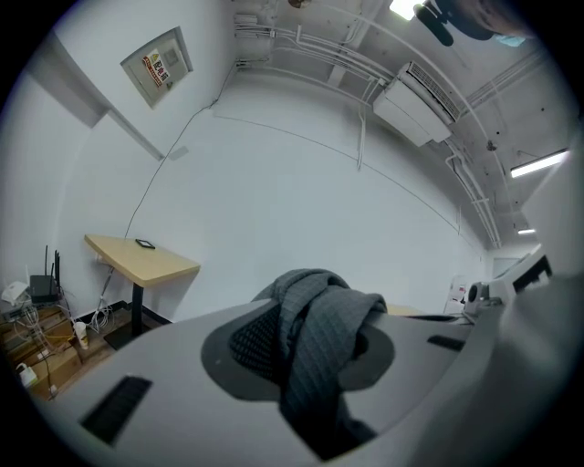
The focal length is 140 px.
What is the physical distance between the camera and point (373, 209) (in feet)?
3.908

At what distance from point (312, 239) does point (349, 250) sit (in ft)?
1.141

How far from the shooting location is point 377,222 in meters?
1.187

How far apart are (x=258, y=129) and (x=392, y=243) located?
5.569 feet

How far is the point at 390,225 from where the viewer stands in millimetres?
1216

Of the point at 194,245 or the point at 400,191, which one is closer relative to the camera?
the point at 194,245

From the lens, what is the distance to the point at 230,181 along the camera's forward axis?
0.981m

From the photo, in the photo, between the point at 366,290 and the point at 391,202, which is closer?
the point at 366,290

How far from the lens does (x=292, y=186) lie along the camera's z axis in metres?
1.064

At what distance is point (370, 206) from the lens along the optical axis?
1.185m

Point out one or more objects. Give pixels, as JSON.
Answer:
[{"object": "ceiling lamp", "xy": [400, 8]}, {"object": "grey ribbed knit clothing", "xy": [319, 357]}]

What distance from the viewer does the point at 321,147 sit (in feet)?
3.766

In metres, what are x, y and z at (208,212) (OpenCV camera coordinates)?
(-0.633, -0.162, 0.934)

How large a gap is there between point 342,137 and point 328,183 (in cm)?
61.1

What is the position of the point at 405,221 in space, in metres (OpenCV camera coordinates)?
(1.248, -0.137, 1.268)

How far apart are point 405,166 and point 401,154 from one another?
18.0 centimetres

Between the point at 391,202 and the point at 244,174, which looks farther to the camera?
the point at 391,202

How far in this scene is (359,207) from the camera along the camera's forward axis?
1.163 meters
